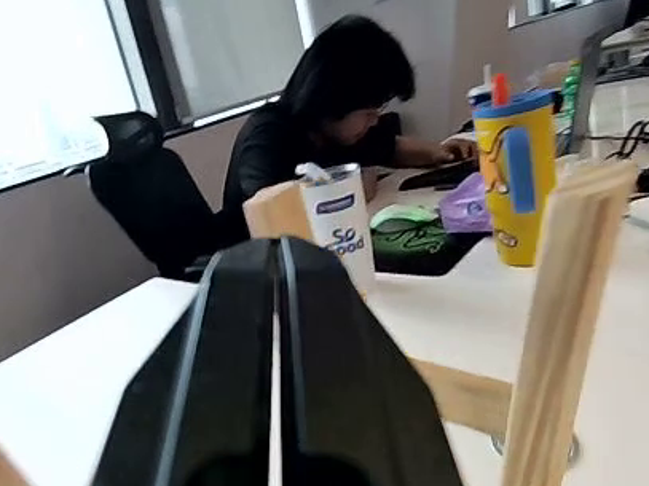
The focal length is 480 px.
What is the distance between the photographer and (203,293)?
74 mm

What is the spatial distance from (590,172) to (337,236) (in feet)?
1.611

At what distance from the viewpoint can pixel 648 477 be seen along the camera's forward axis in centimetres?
31.9

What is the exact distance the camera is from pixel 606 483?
12.67 inches

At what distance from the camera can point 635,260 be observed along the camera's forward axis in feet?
1.855

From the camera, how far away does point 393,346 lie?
0.231ft

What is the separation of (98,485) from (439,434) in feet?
0.136

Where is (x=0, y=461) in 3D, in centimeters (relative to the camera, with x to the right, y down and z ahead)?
(-12.6, 8.5, 17.6)

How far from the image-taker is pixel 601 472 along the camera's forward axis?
330 millimetres

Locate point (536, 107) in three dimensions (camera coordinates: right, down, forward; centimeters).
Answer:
(23.1, -15.0, 56.9)

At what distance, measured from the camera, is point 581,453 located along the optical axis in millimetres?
347

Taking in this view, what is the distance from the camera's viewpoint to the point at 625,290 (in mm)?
517

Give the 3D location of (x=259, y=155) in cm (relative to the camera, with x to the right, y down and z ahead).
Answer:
(-14.1, -18.9, 102.8)

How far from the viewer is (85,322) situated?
80.8 centimetres
